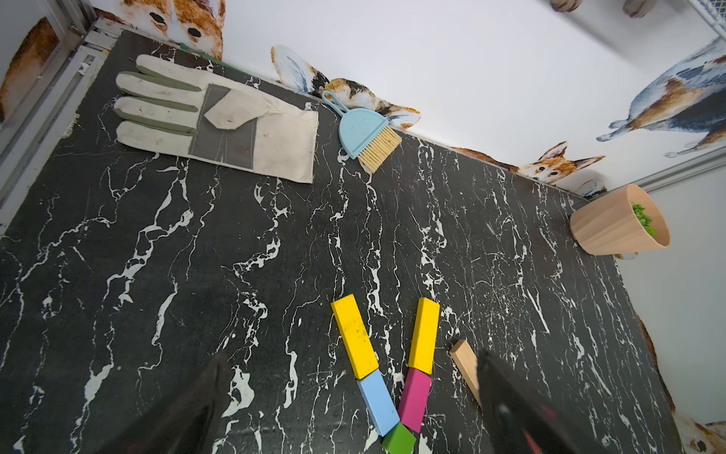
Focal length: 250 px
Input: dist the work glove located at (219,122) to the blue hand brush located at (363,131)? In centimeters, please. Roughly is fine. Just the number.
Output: 23
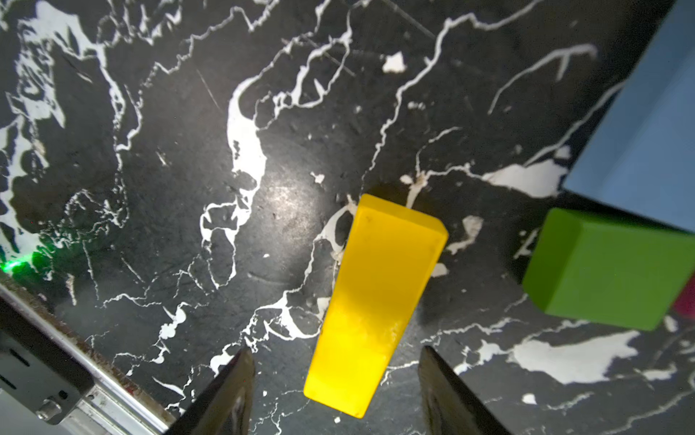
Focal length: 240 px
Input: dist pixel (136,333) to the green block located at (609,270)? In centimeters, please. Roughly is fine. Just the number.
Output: 22
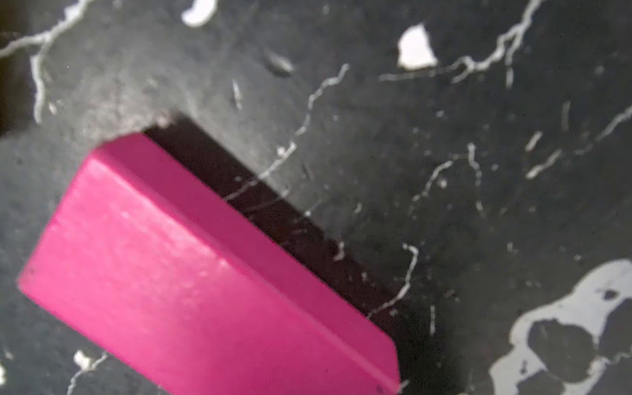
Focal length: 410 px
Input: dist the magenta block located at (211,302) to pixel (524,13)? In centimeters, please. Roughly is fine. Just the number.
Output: 6
